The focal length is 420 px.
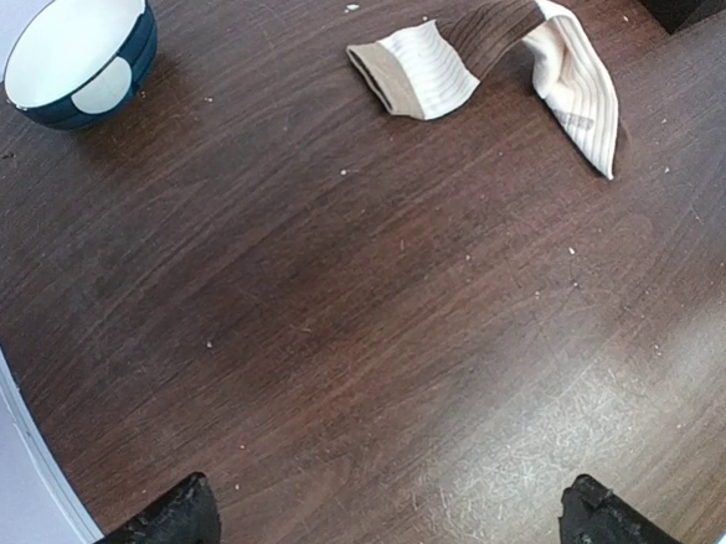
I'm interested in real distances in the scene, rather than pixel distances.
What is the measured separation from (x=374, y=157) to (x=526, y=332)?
0.465ft

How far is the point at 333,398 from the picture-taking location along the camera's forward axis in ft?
0.75

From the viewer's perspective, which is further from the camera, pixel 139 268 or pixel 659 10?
pixel 659 10

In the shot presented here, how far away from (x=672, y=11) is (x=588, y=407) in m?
0.37

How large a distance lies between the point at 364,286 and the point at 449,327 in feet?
0.18

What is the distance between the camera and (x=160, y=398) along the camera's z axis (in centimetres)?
22.5

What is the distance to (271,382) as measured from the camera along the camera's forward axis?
0.23 metres

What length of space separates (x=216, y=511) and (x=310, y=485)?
13.7cm

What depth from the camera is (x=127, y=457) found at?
0.22 metres

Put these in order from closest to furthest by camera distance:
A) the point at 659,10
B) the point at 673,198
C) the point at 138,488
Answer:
the point at 138,488 → the point at 673,198 → the point at 659,10

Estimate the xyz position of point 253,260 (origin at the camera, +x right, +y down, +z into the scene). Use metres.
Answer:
(-0.064, -0.007, 0.240)

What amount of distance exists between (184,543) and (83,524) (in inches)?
9.03

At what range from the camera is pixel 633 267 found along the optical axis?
0.24 metres

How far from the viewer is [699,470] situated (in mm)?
219

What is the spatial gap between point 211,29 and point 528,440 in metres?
0.36

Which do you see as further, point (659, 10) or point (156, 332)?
point (659, 10)

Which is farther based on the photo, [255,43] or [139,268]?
[255,43]

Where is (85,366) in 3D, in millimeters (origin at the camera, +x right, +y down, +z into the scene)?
(-182, 59, 227)

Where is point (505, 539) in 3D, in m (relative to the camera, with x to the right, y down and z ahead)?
(0.088, 0.167, 0.213)

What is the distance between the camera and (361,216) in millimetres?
246

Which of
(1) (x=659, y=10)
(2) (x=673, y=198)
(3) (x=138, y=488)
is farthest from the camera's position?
(1) (x=659, y=10)

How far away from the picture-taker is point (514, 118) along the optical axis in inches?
10.24

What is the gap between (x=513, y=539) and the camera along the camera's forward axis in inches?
8.39
